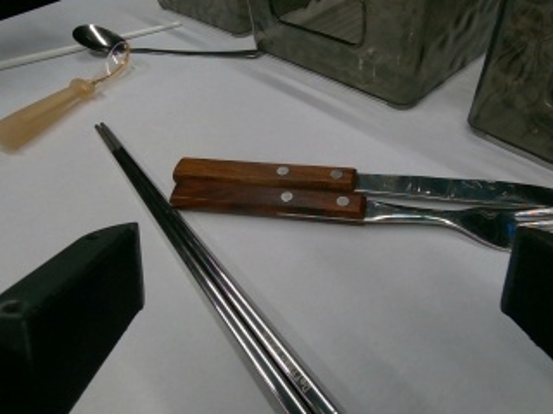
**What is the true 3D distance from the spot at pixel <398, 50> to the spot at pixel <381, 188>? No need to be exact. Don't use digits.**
eight centimetres

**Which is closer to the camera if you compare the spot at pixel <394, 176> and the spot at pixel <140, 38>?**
the spot at pixel <394, 176>

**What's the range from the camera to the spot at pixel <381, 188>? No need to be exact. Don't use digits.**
eighteen centimetres

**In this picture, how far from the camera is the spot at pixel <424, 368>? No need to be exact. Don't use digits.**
thirteen centimetres

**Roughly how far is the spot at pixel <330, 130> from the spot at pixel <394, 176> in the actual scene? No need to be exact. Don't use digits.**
six centimetres

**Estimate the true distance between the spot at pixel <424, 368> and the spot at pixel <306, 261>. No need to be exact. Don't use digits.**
six centimetres

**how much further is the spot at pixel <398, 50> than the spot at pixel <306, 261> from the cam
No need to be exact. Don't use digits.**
four centimetres

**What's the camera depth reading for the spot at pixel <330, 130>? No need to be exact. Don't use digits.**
twenty-two centimetres

